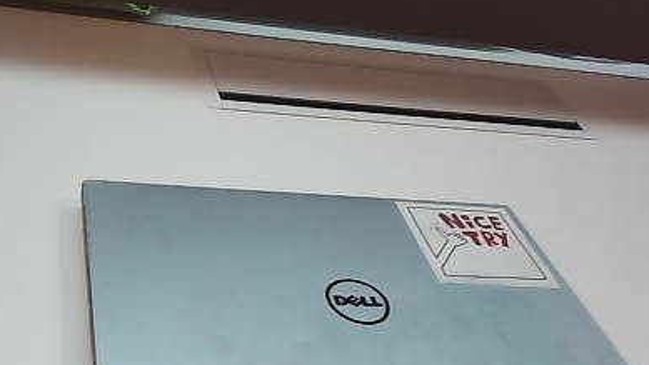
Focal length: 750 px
| estimated 3D distance, the laptop at (287, 335) to the round logo at (354, 299) | 0.061 meters |
| the round logo distance from viewpoint | 0.469 meters |
| the laptop depth (from camera) | 0.433 meters |
